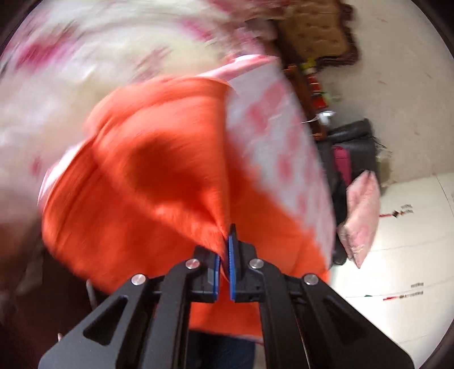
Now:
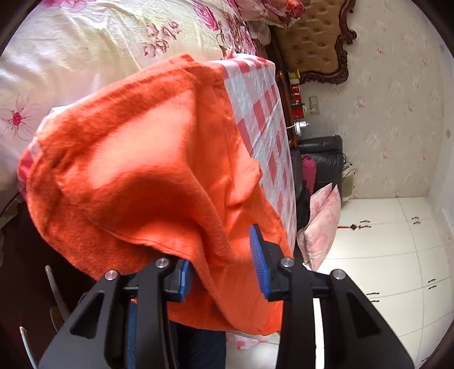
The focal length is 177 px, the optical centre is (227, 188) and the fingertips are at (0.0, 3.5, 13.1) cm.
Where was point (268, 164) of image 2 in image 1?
[279, 164]
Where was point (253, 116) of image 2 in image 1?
[247, 120]
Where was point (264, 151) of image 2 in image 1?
[270, 152]
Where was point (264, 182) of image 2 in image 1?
[274, 183]
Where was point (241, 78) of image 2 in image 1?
[232, 84]
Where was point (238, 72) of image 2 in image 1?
[228, 78]
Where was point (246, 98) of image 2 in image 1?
[236, 104]
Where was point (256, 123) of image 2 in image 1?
[253, 127]
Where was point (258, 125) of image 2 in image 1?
[259, 127]
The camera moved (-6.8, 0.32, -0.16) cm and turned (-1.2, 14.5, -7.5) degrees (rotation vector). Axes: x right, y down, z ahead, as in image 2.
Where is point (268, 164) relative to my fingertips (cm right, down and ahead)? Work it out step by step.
Match in image 1: (279, 164)
Lens distortion: small
With the camera's turn undone = (279, 164) rotated by (1.2, -14.5, 7.5) degrees = (236, 165)
Disparity in x = 236 − 268 = -32 px
Pixels from centre = 236 − 227 = 9 px
Depth = (focal length × move right − pixels from centre × move ahead) ÷ disparity = (177 × (-6.8) − 9 × (-0.16)) ÷ (-32) = (-1203.6 − (-1.44)) ÷ (-32) = -1202.16 ÷ (-32) = 37.6 cm
Right of the camera ≈ 9.0 cm
Down from the camera ≈ -5.2 cm
Offset = (right, down, depth) − fingertips = (9.0, -5.2, 37.6) − (0.0, 3.5, 13.1) = (9.0, -8.7, 24.5) cm
Would the fingertips close on that exact spot? no
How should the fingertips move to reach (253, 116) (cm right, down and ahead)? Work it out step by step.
Match in image 1: (247, 120)
Lens distortion: small
With the camera's turn undone = (247, 120) rotated by (1.2, -14.5, 7.5) degrees = (211, 116)
Disparity in x = 211 − 253 = -42 px
Pixels from centre = 211 − 227 = -16 px
Depth = (focal length × move right − pixels from centre × move ahead) ÷ disparity = (177 × (-6.8) − (-16) × (-0.16)) ÷ (-42) = (-1203.6 − 2.56) ÷ (-42) = -1206.16 ÷ (-42) = 28.7 cm
Right of the camera ≈ 4.6 cm
Down from the camera ≈ -12.5 cm
Offset = (right, down, depth) − fingertips = (4.6, -12.5, 28.7) − (0.0, 3.5, 13.1) = (4.6, -16.0, 15.6) cm
Would the fingertips close on that exact spot? no
